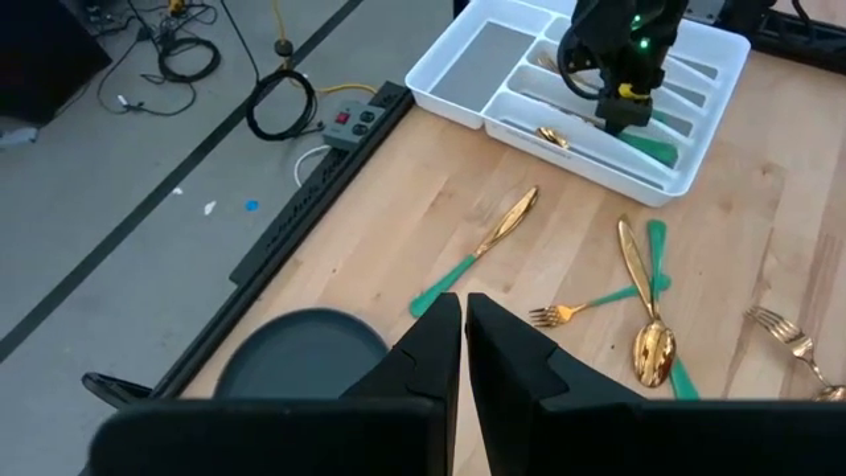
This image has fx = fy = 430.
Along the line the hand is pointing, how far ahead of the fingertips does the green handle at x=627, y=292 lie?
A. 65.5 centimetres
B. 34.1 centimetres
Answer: B
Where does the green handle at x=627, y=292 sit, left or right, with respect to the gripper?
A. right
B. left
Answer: A
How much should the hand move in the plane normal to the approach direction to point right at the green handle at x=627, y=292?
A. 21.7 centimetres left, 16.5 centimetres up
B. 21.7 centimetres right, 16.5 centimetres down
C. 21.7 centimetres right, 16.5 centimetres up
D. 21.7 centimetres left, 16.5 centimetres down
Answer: B
